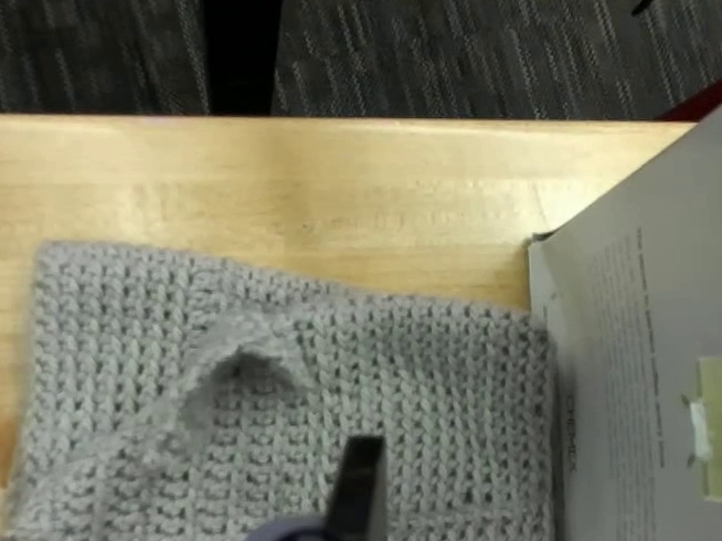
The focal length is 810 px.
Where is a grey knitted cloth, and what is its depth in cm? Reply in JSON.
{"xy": [219, 364], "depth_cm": 24.5}
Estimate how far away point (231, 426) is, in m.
0.272
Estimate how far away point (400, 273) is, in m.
0.313
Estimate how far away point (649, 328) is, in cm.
22.8
